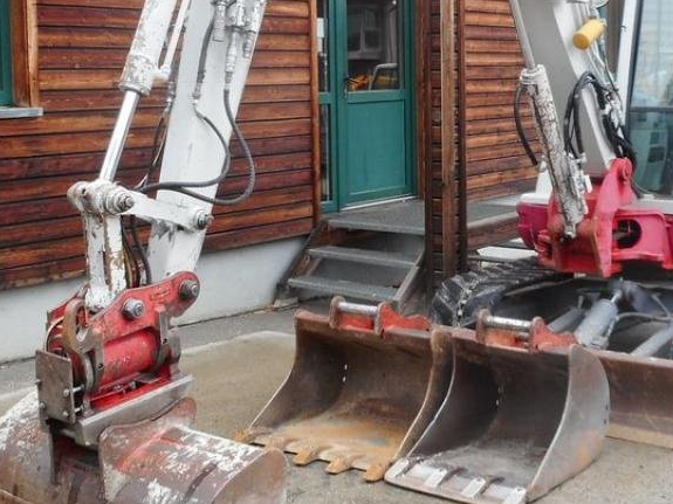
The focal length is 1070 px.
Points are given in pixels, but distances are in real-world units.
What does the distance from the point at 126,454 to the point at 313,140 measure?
4.58 metres

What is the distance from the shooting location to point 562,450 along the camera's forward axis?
4179mm

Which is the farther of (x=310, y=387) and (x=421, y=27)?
(x=421, y=27)

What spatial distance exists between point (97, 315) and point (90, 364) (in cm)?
14

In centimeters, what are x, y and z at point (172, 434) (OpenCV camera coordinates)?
(-50, 56, 336)

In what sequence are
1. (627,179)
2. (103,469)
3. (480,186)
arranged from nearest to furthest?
(103,469) < (627,179) < (480,186)

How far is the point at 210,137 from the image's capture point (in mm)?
3643

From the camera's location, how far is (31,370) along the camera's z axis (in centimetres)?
609

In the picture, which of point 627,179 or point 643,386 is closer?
point 643,386

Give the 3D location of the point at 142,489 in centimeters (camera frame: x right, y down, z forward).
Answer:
(-57, 69, 322)

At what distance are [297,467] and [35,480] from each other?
1.25 meters

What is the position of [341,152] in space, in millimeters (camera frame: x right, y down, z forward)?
(37, -752, 8022)

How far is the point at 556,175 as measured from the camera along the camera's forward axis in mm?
5314

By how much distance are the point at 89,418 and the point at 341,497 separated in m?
1.26

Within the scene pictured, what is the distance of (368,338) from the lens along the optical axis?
4742mm

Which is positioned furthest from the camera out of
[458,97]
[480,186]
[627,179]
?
[480,186]

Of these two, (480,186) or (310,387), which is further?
(480,186)

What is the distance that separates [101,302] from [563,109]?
9.78 feet

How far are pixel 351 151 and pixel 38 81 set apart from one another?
2.80 metres

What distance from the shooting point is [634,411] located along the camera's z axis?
472cm

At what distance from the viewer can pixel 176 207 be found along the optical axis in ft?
11.6

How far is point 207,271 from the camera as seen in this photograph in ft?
23.3

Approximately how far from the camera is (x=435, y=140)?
6.95 metres
